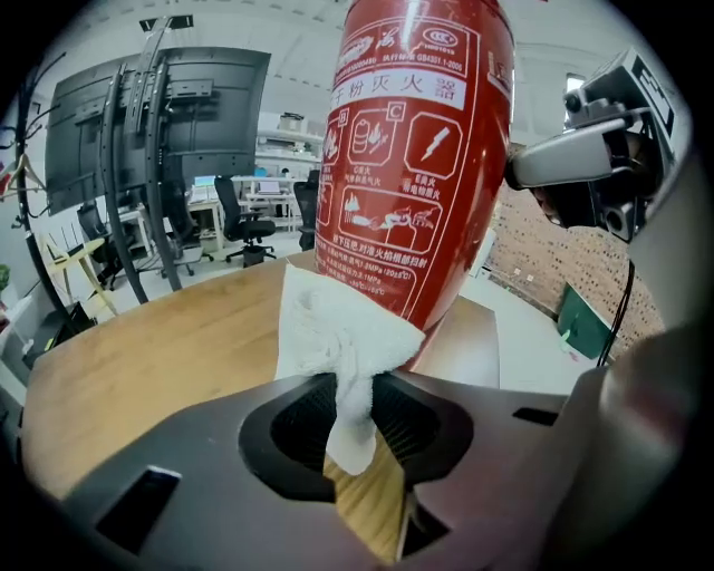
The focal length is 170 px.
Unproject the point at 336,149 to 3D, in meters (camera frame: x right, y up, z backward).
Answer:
(-0.007, 0.065, -0.072)

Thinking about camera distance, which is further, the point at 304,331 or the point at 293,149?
the point at 293,149

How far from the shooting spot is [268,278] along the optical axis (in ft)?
1.232

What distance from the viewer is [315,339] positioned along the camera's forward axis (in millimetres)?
96

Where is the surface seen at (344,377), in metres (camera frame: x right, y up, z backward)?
(-0.004, -0.055, -0.086)

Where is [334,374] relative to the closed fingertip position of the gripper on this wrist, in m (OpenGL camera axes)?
(-0.018, -0.001, 0.022)

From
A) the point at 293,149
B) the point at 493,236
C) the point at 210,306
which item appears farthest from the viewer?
the point at 293,149

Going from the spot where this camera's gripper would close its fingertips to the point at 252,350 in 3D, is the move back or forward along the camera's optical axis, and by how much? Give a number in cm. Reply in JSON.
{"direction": "forward", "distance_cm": 10.0}

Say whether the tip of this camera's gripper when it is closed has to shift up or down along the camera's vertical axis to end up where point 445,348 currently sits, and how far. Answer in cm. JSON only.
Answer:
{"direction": "down", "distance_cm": 7.1}

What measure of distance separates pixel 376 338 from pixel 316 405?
4.9 centimetres

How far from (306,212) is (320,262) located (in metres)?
1.405

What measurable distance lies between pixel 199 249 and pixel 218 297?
0.774 m

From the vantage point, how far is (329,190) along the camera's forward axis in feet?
0.273

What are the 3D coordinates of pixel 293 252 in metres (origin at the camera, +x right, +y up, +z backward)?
(-0.839, 0.396, -2.377)

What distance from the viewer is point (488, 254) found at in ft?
7.753

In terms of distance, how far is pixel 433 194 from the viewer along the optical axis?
0.209ft

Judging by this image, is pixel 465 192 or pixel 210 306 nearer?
pixel 465 192

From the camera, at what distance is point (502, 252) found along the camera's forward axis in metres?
2.345

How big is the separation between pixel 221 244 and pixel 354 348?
2366 mm

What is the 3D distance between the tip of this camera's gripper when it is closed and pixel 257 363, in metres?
0.169

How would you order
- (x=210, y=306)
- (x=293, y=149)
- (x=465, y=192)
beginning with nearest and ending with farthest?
1. (x=465, y=192)
2. (x=210, y=306)
3. (x=293, y=149)

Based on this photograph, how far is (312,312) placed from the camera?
0.326 ft

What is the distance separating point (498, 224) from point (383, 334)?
3.497 meters

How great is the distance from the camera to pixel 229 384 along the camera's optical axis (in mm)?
160

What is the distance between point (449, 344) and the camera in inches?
10.90

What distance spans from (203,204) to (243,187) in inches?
52.92

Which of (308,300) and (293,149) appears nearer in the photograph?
(308,300)
